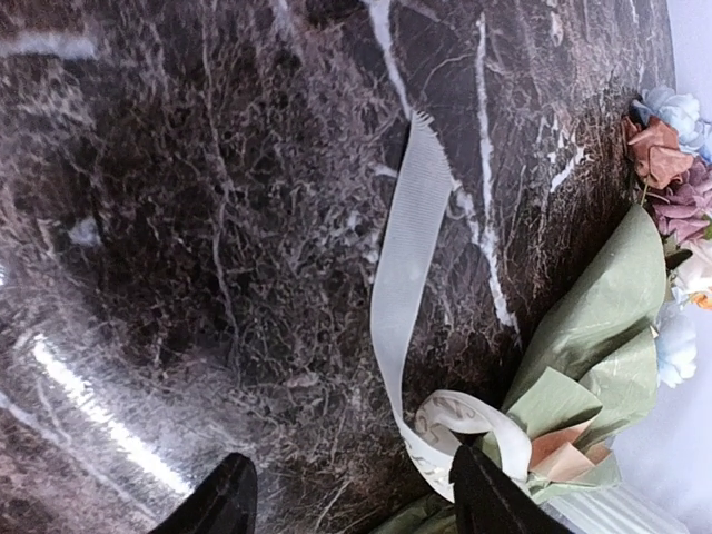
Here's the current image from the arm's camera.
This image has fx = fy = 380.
Operator: closer to camera: the point at (337, 214) or the point at (487, 344)?
Robot: The point at (337, 214).
Operator: does the point at (434, 408) sit closer to the lens than the point at (79, 350) does
Robot: No.
Operator: For this image, determine the depth of the point at (155, 36). (Unit: centimetres)
Robot: 7.2 centimeters.
Operator: How far away does the point at (602, 161) sit from the point where this was shot in centimetres?
Robot: 18.7 centimeters.
Operator: Estimate the distance between the camera and the point at (52, 100). (Unit: centimetres)
Robot: 6.5 centimeters.
Operator: Between the point at (434, 408) and the point at (79, 350), what's the distance in centimetres?
Robot: 12.9 centimeters.
